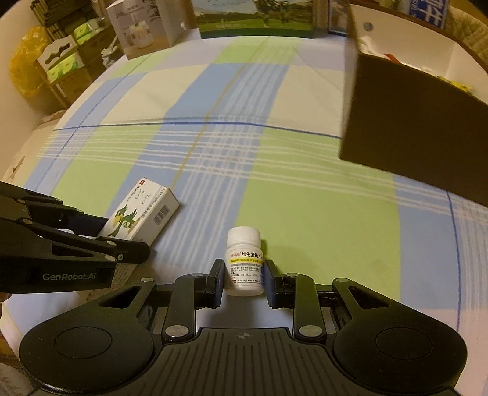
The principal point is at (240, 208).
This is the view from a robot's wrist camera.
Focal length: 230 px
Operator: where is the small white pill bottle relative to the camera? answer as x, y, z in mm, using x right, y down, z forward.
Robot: (1, 30, 135)
